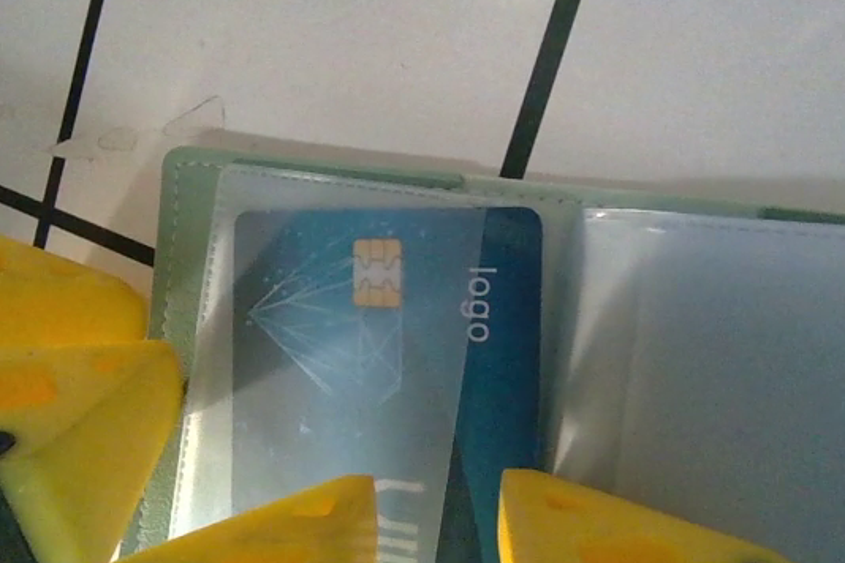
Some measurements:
**In this photo, with respect to the card holder at (741, 397), does the pocketed blue credit card at (344, 366) appear left or right?**
Left.

**Quick one: down or up in the image to get the gripper lined up with the card holder at (741, 397)?**
Up.

